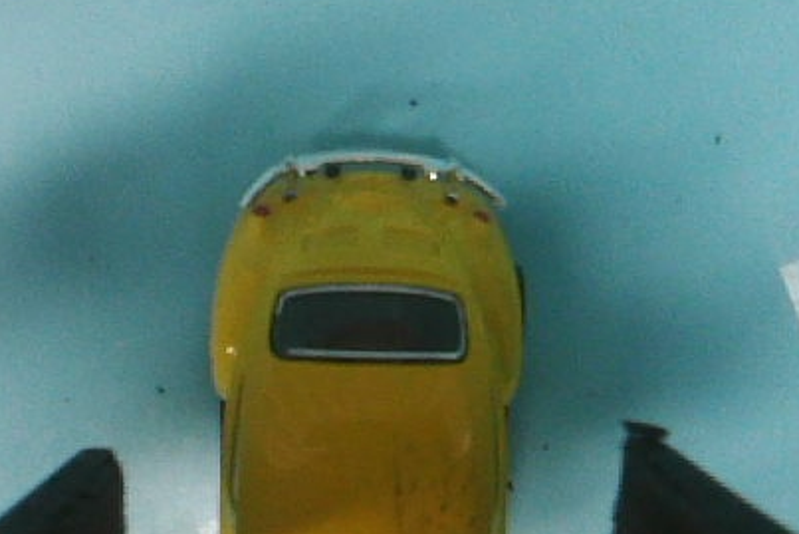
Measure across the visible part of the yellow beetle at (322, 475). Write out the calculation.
Real size ≈ 3.6 cm
Endpoints: (222, 473), (507, 479)
Apparent size = √((507 − 222)² + (479 − 473)²) = 285 px
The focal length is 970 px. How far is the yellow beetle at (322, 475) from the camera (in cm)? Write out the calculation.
Depth = focal length × real size ÷ apparent size = 970 × 3.6 ÷ 285 = 12.3 cm
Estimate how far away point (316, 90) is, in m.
0.154
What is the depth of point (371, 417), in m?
0.123
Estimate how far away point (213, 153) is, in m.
0.155
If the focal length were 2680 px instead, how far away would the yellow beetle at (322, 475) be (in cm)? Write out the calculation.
Depth = focal length × real size ÷ apparent size = 2680 × 3.6 ÷ 285 = 33.9 cm
